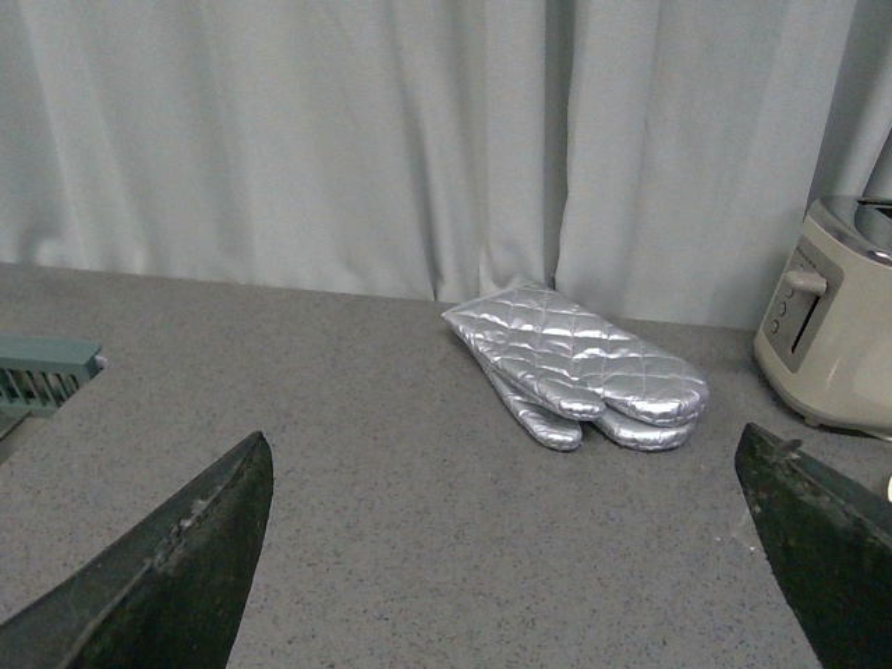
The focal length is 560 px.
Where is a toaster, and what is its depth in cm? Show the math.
Location: (825, 331)
Endpoints: (823, 198), (823, 424)
Apparent size = 424 - 198 = 226 px
Real size ~ 21.6 cm
Depth = focal length * real size / apparent size = 560 * 21.6 / 226 = 53.5 cm
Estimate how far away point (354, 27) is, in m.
0.564
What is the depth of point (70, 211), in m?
0.741
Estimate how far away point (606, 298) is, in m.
0.687
